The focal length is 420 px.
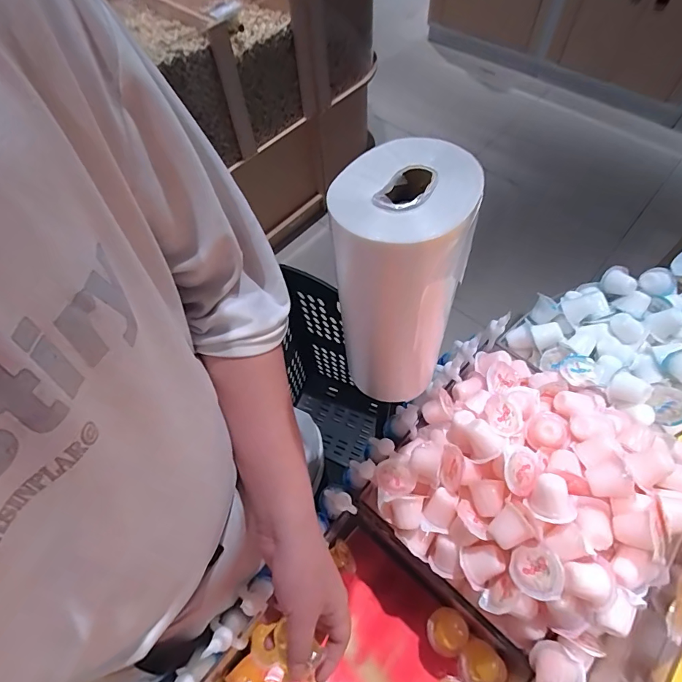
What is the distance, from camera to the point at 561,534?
41.9 cm

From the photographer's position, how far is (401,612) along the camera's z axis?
1.815 ft

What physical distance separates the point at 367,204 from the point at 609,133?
272.5 cm

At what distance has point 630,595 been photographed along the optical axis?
396 mm

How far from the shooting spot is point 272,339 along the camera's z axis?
388 millimetres

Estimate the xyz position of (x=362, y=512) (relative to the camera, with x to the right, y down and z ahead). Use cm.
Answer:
(2.7, 21.2, 52.5)

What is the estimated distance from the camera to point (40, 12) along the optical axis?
0.649 feet

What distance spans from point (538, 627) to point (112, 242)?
51.8 centimetres

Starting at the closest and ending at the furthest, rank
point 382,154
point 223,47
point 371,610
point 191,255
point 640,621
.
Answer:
1. point 382,154
2. point 191,255
3. point 640,621
4. point 371,610
5. point 223,47

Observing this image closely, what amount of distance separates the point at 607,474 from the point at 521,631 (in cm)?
18.5

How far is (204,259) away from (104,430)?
152mm

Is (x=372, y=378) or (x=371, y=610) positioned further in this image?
(x=371, y=610)

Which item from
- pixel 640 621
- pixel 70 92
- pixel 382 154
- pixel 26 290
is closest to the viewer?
pixel 26 290

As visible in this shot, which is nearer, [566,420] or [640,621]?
[640,621]

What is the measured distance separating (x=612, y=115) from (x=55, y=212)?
2892 mm

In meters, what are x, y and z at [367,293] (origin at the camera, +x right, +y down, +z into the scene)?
(0.022, -0.040, 0.357)

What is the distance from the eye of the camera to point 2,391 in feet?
0.63

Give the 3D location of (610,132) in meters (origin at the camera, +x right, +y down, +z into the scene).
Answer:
(1.481, -1.144, 2.326)

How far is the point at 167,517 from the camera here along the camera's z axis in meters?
0.29

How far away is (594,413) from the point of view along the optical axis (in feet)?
1.64

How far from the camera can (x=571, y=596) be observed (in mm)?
408

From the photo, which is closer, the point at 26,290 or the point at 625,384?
the point at 26,290

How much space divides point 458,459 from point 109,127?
0.45 meters
